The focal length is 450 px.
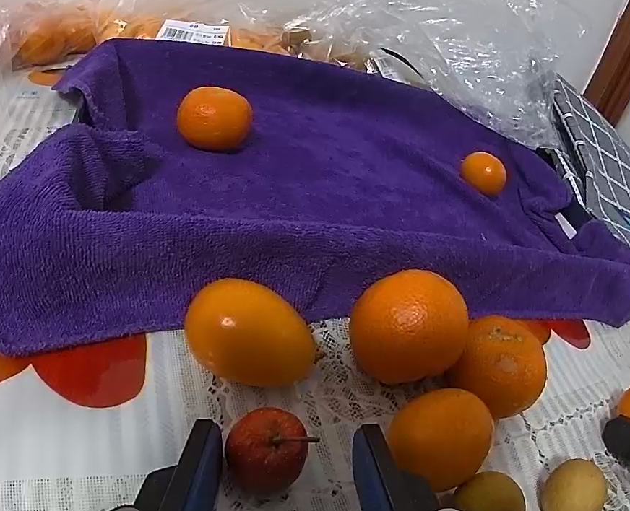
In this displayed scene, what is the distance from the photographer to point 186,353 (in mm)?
141

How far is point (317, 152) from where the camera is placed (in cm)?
26.8

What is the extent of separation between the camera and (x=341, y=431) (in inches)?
5.39

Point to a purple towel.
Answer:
(294, 212)

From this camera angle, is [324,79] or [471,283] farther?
[324,79]

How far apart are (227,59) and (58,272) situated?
0.723 feet

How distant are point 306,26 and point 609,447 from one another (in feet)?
1.33

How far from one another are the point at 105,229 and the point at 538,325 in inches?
8.48

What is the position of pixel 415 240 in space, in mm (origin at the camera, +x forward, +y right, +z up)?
(166, 38, 6)

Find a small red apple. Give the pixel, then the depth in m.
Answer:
(266, 448), 0.105 m

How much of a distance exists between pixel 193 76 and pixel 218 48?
0.03 metres

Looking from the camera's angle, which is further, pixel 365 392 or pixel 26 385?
pixel 365 392

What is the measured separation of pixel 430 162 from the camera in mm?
294

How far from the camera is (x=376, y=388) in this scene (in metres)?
0.16

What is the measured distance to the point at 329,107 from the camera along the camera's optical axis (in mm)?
325

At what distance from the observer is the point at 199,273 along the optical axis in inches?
5.46

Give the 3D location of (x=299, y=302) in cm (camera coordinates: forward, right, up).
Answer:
(15.9, -0.6, -1.7)

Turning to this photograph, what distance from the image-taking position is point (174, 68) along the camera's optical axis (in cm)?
27.1

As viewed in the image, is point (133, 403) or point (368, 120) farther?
point (368, 120)
